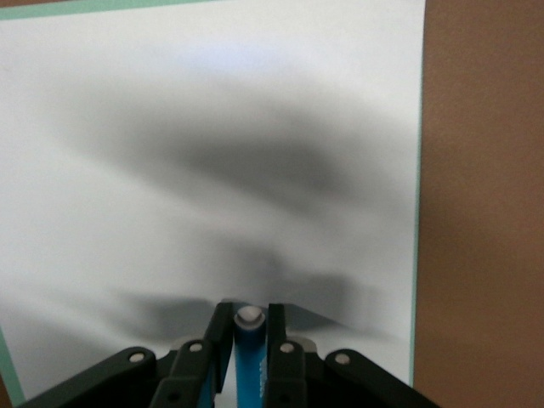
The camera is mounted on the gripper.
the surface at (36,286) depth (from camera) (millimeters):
163
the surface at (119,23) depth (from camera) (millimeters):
130
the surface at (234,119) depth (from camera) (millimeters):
139
